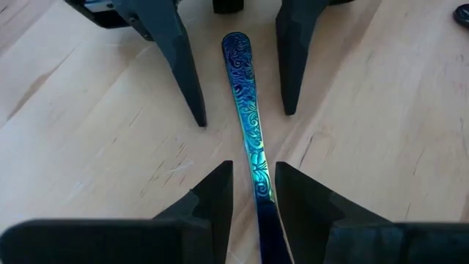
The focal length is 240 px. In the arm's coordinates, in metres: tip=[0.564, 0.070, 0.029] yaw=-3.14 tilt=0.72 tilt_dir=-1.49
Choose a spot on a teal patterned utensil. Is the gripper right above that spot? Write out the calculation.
Teal patterned utensil: pixel (245, 110)
Spot straight below the gripper: (255, 181)
Offset right in the image ≈ -0.005 m
Offset up in the image ≈ 0.044 m
Image right, in the arm's axes = (cos(yaw), sin(yaw)) = (cos(-3.14), sin(-3.14)) = (-1.000, -0.002)
Image up, in the arm's axes = (-sin(yaw), cos(yaw)) = (0.002, -1.000)
Move = offset right × image right + offset up × image up = -0.005 × (-1.000, -0.002) + 0.044 × (0.002, -1.000) = (0.005, -0.044) m
New position = tip + move = (0.564, 0.070) + (0.005, -0.044) = (0.569, 0.026) m
Length of the move = √(0.005² + (-0.044)²) = 0.044 m
Lined up (within 0.02 m)? 0.044 ≥ 0.02, so no
